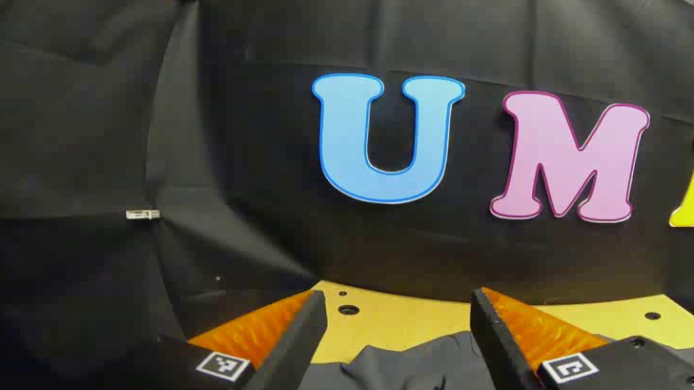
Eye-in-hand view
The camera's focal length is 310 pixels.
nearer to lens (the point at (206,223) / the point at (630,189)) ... The point at (630,189)
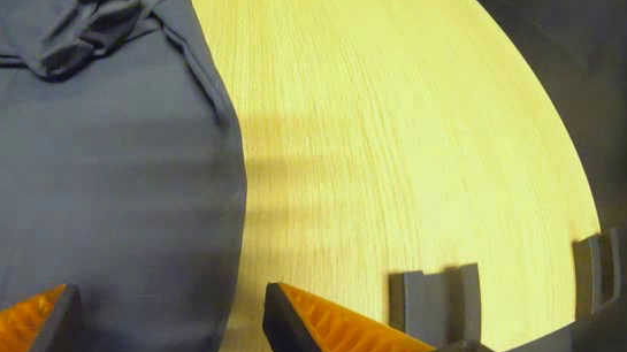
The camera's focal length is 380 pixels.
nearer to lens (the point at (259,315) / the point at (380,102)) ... The point at (259,315)
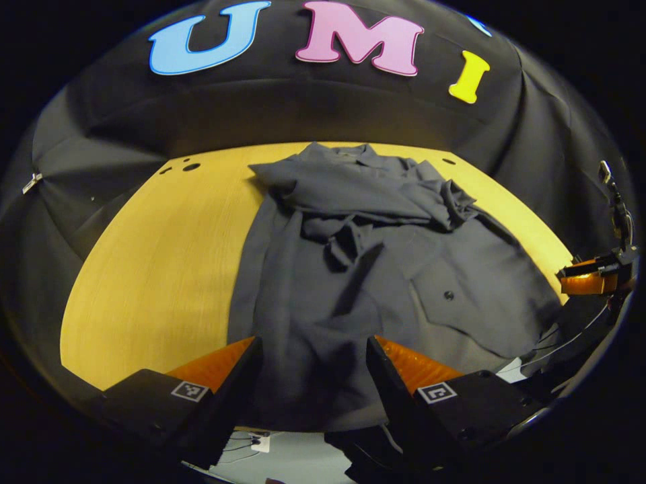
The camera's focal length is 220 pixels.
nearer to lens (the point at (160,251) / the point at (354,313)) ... The point at (354,313)
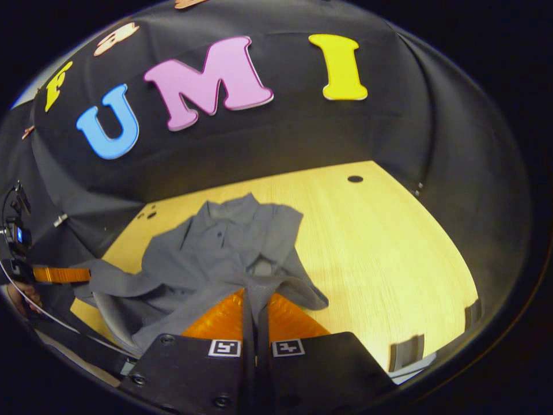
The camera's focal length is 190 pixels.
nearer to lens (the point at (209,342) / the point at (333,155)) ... The point at (209,342)
